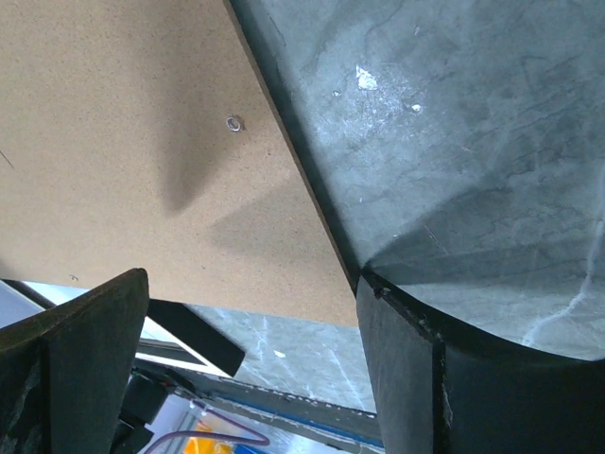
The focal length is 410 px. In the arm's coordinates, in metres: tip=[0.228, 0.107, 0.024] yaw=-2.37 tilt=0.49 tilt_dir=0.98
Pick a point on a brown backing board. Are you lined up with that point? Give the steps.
Brown backing board: pixel (47, 106)
Spot straight below the gripper: (266, 253)
Gap right in the image ≈ -0.083 m
Gap up in the image ≈ 0.041 m
Image right, in the arm's axes = (cos(yaw), sin(yaw)) = (cos(-2.37), sin(-2.37)) = (-0.717, -0.697)
Image up, in the arm's axes = (-sin(yaw), cos(yaw)) = (0.697, -0.717)
Move = gap right * image right + gap up * image up = -0.083 * (-0.717, -0.697) + 0.041 * (0.697, -0.717) = (0.088, 0.028) m
New position = tip + move = (0.228, 0.107) + (0.088, 0.028) = (0.316, 0.135) m
Length of the move = sqrt(0.088^2 + 0.028^2) = 0.092 m
Lined up (within 0.02 m)? 0.092 >= 0.02, so no
